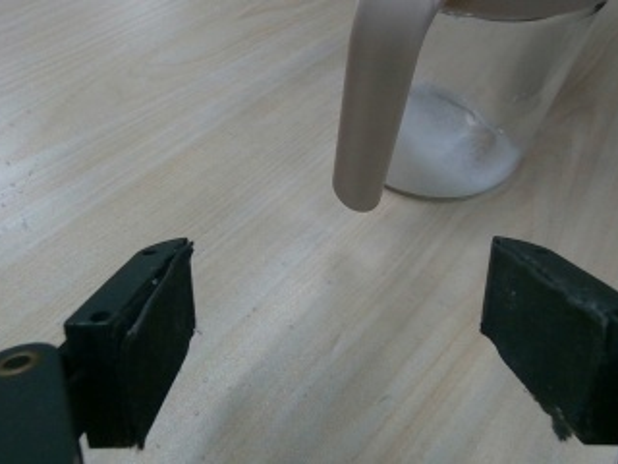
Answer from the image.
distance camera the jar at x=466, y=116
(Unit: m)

0.143 m

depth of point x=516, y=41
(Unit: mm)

121 mm

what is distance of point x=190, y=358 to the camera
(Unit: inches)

5.3 in

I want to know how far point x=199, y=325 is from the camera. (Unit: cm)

14.1 cm

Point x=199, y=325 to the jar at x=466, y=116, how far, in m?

0.115 m

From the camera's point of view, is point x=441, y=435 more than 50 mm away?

yes

